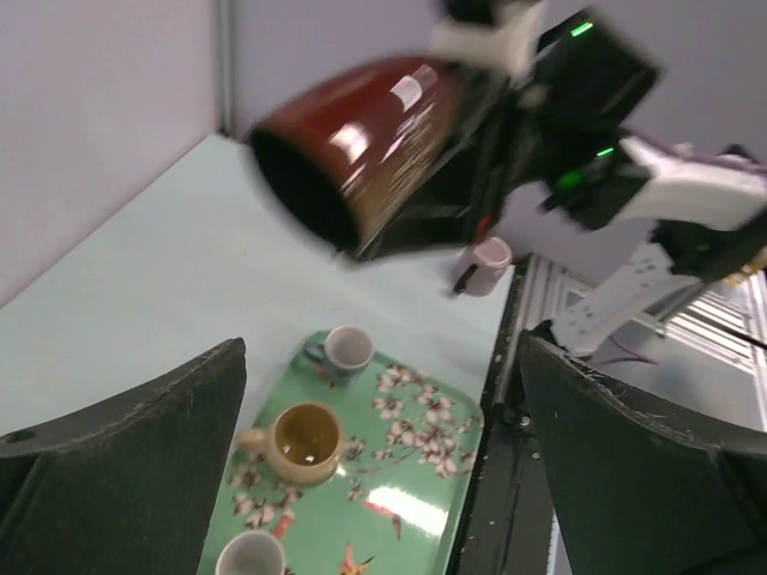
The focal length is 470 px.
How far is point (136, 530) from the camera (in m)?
0.08
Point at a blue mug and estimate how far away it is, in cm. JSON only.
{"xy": [344, 353], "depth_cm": 68.9}
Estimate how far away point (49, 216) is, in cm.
69.2
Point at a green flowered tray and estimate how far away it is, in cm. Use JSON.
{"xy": [381, 518], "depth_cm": 61.6}
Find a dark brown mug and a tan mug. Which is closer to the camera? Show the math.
Dark brown mug: pixel (348, 150), depth ≈ 17.5 cm
Tan mug: pixel (302, 443), depth ≈ 64.2 cm
Depths: 17.5 < 64.2
Closer: dark brown mug
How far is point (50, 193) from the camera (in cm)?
67.8
